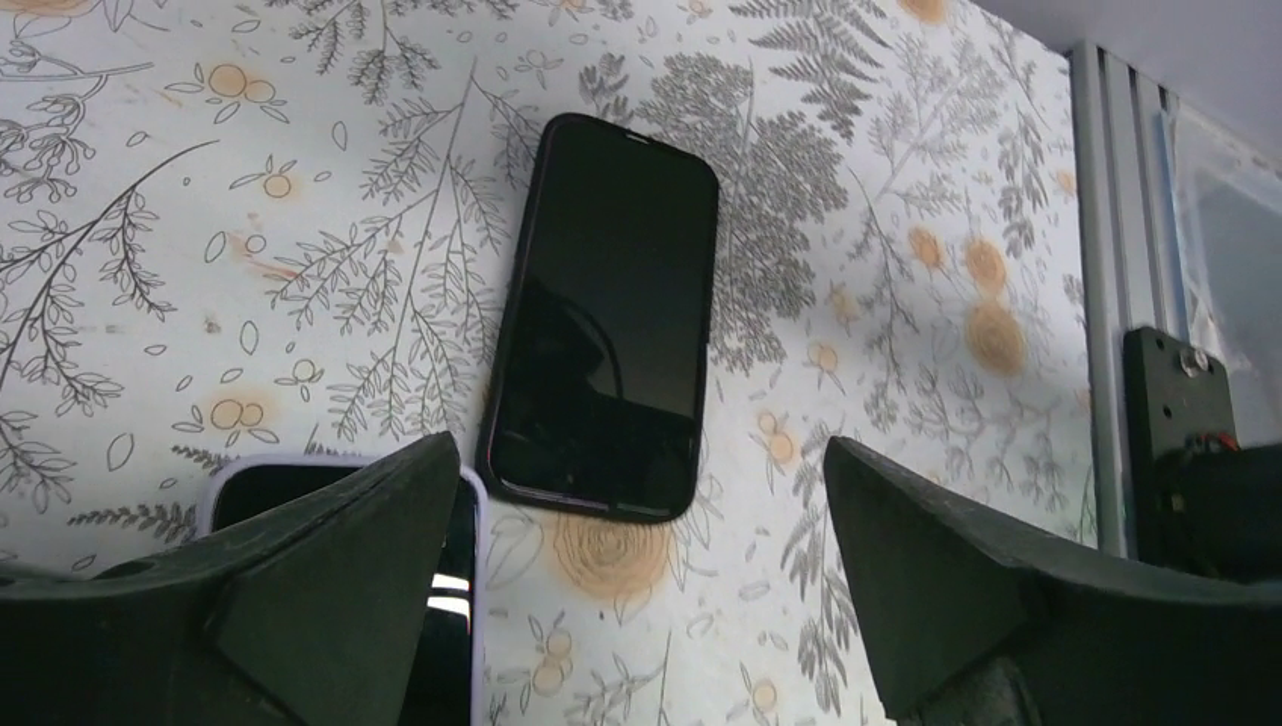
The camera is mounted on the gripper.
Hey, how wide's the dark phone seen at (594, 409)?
7.5cm
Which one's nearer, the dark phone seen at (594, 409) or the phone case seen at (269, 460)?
The phone case
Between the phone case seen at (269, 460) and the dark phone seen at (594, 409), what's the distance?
9.8cm
